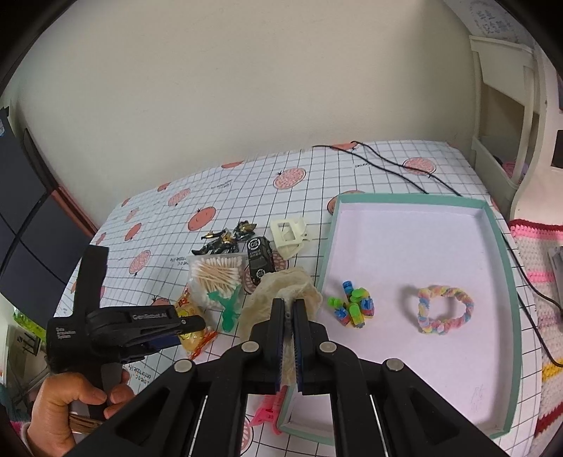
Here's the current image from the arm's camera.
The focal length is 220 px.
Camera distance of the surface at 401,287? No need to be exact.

approximately 8 inches

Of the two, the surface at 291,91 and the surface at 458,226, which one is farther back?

the surface at 291,91

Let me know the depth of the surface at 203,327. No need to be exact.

approximately 9 inches

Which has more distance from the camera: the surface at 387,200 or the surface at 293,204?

the surface at 293,204

